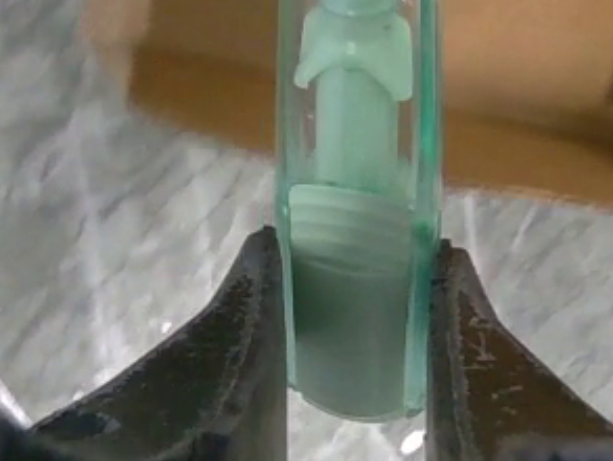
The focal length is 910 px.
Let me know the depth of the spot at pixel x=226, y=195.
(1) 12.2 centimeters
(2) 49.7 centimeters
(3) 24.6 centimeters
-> (3) 24.6 centimeters
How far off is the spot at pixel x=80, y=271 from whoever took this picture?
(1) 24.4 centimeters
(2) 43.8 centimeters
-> (1) 24.4 centimeters
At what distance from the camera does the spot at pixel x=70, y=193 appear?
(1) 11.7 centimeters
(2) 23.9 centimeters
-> (2) 23.9 centimeters
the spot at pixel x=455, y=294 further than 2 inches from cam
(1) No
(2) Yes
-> (2) Yes
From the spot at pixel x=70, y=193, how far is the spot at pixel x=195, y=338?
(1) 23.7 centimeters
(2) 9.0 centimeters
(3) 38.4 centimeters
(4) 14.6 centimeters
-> (4) 14.6 centimeters
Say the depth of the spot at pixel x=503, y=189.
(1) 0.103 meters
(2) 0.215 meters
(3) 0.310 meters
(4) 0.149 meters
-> (2) 0.215 meters
